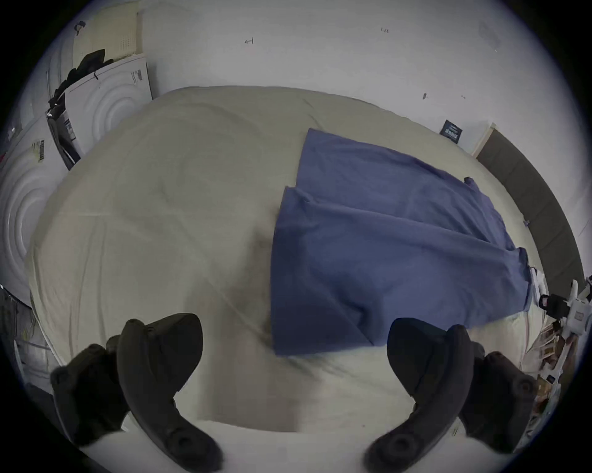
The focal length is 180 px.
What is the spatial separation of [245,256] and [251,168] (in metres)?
0.13

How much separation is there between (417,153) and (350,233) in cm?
39.2

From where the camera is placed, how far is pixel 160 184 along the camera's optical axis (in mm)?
191

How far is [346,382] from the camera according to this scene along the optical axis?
10.7 centimetres

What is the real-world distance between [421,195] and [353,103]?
598mm

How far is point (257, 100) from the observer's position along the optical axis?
16.82 inches

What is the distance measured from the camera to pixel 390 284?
157mm

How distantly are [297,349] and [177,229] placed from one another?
0.547 ft

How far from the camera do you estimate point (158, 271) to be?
0.13 metres

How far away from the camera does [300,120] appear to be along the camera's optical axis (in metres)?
0.34

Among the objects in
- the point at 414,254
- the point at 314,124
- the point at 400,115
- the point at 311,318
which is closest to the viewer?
the point at 311,318

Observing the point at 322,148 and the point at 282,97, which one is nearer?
the point at 322,148

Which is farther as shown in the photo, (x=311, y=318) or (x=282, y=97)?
(x=282, y=97)

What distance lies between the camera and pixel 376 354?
0.392 ft

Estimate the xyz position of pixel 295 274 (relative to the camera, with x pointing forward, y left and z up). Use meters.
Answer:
(0.152, 0.001, -0.033)

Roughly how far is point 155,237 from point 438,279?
0.33 m

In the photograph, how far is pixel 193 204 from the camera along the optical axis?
0.589ft

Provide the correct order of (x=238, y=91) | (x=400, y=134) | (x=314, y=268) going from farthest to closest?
(x=238, y=91) > (x=400, y=134) > (x=314, y=268)

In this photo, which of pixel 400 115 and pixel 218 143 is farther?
pixel 400 115

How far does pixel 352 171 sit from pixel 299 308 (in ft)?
0.70

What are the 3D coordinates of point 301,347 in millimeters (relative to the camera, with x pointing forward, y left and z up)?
(120, -4, -86)

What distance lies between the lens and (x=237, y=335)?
0.12 metres

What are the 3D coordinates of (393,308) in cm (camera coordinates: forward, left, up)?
(14.3, -9.4, -6.9)
